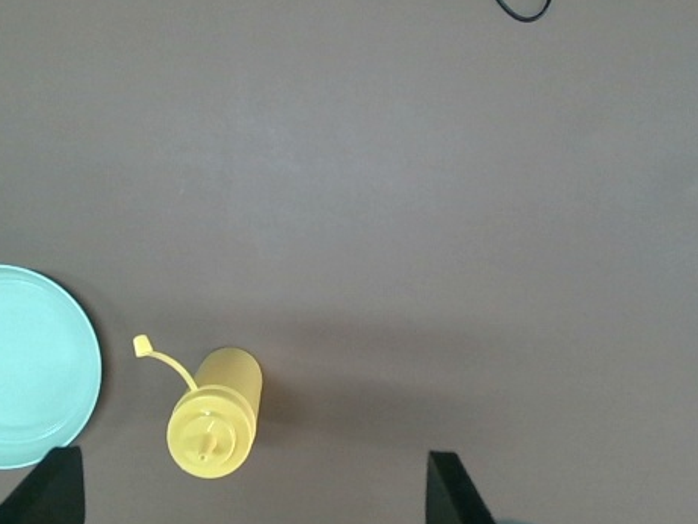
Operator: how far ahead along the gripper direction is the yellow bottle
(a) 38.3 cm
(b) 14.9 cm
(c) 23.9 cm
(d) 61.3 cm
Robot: c
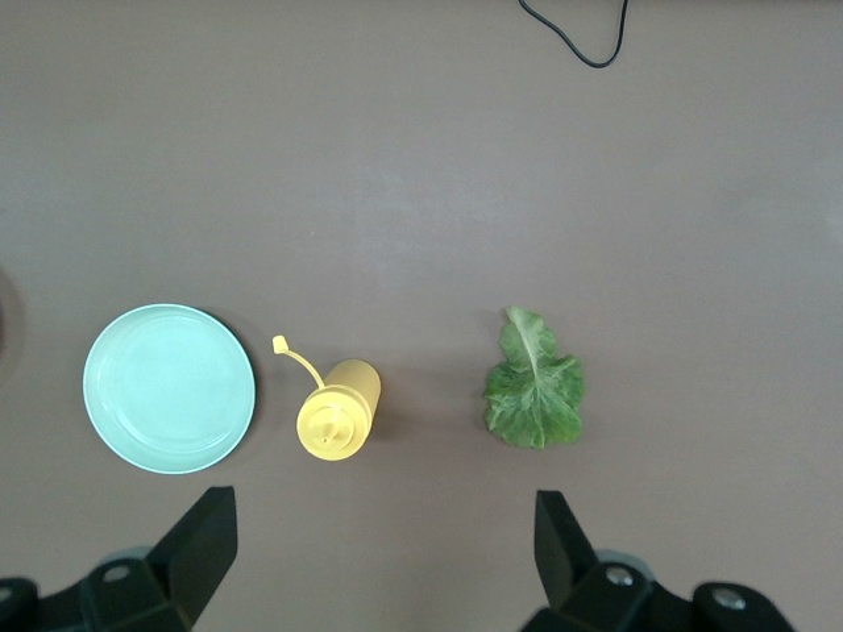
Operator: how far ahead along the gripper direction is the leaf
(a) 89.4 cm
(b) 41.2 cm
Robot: b
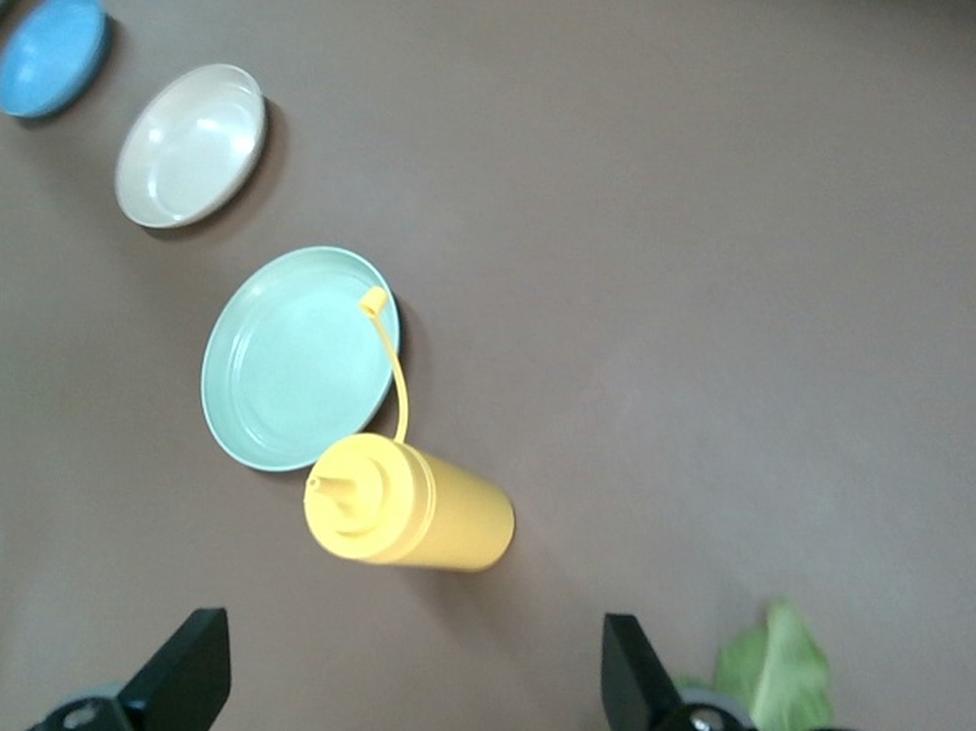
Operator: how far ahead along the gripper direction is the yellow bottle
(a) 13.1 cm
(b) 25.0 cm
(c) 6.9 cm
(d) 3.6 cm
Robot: a
